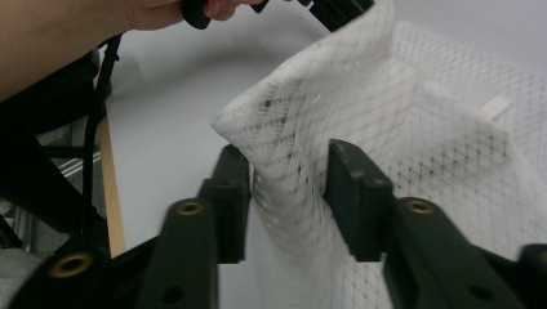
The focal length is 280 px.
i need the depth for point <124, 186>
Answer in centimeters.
Roughly 24.0 centimeters
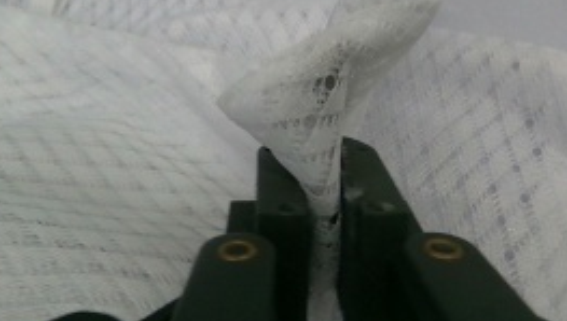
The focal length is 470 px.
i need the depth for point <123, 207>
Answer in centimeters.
Roughly 11.6 centimeters
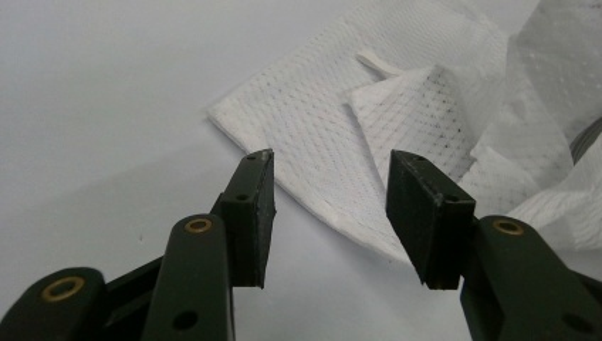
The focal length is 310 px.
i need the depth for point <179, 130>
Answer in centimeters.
Roughly 15.1 centimeters
